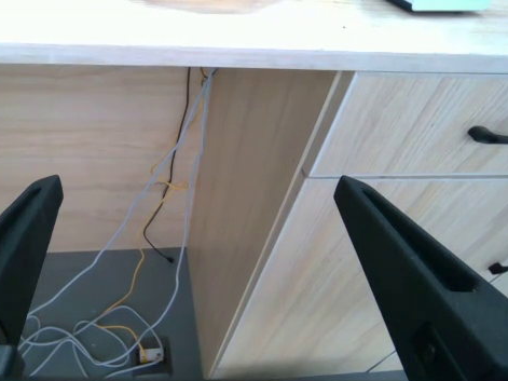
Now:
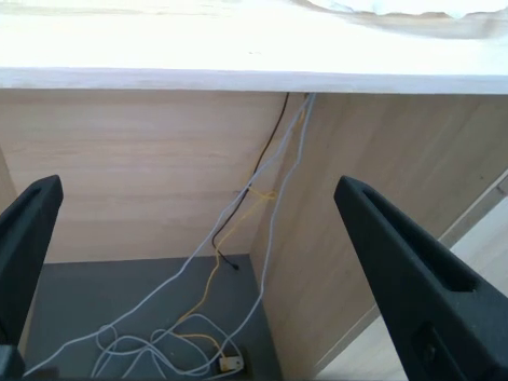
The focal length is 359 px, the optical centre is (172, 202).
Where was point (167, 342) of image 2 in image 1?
[90, 333]
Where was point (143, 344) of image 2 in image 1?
[65, 335]
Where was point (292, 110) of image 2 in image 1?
[194, 97]
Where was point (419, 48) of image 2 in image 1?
[162, 22]
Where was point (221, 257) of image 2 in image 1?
[152, 250]
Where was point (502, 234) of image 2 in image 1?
[328, 220]
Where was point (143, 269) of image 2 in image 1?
[76, 260]
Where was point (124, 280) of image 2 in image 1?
[55, 271]
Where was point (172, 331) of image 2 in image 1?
[95, 323]
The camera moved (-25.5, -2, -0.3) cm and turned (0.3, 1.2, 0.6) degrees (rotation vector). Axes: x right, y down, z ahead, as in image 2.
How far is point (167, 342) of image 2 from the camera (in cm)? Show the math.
In image 1: (90, 333)
Lens distortion: small
Corrected for the turn = (90, 333) rotated by (-0.3, -1.2, -0.6) degrees = (83, 337)
Parallax in x = 83 − 167 = -84 px
Pixels from centre = 83 − 172 = -89 px
Depth = (focal length × move right − pixels from centre × move ahead) / parallax = (359 × (-25.5) − (-89) × (-0.3)) / (-84) = (-9154.5 − 26.7) / (-84) = -9181.2 / (-84) = 109.3 cm
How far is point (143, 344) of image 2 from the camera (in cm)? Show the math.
In image 1: (65, 335)
Lens distortion: small
Corrected for the turn = (65, 335) rotated by (-0.3, -1.2, -0.6) degrees = (58, 339)
Parallax in x = 58 − 143 = -85 px
Pixels from centre = 58 − 172 = -114 px
Depth = (focal length × move right − pixels from centre × move ahead) / parallax = (359 × (-25.5) − (-114) × (-0.3)) / (-85) = (-9154.5 − 34.2) / (-85) = -9188.7 / (-85) = 108.1 cm
